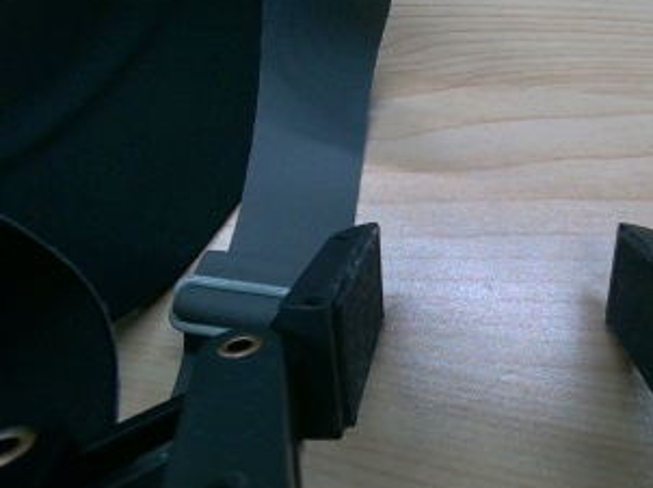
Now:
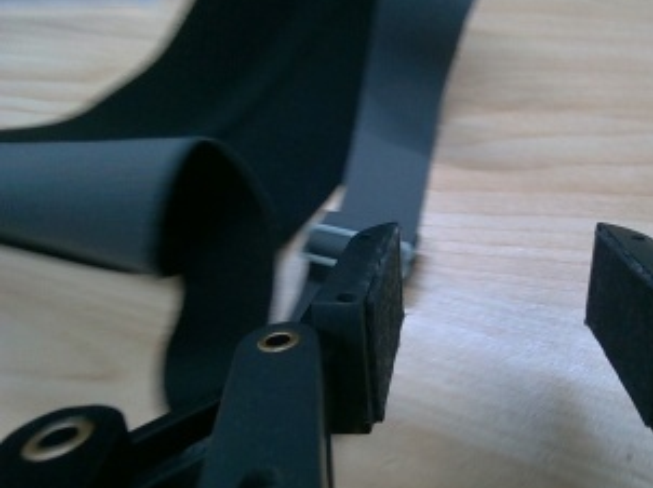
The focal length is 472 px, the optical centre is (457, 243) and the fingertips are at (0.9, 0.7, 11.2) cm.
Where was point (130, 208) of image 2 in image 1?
out of view
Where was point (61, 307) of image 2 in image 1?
out of view
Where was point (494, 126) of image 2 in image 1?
[443, 108]
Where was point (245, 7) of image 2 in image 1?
out of view
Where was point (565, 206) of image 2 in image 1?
[543, 219]
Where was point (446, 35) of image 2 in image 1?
out of view
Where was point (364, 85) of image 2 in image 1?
[263, 56]
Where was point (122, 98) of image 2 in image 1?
out of view
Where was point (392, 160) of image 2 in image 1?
[310, 164]
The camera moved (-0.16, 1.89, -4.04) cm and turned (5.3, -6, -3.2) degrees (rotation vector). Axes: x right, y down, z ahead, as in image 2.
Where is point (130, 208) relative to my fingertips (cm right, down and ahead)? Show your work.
In image 1: out of view, so can't triangulate
Depth by eye ≈ 10.4 cm
Right of the camera = (x - centre x) · depth / focal length = (130 - 457) · 10.4 / 472 = -7.2 cm
Down from the camera = (y - centre y) · depth / focal length = (208 - 243) · 10.4 / 472 = -0.8 cm
From the fingertips = (right, down, depth) - fingertips = (-7.2, -0.8, 10.4) - (0.9, 0.7, 11.2) = (-8.1, -1.5, -0.8) cm
Between the fingers? no
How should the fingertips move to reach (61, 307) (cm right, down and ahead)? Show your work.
In image 1: out of view, so can't triangulate
Depth by eye ≈ 14.8 cm
Right of the camera ≈ -12.6 cm
Down from the camera ≈ 2.0 cm
From the fingertips = (right, down, depth) - fingertips = (-12.6, 2.0, 14.8) - (0.9, 0.7, 11.2) = (-13.5, 1.3, 3.6) cm
Between the fingers? no
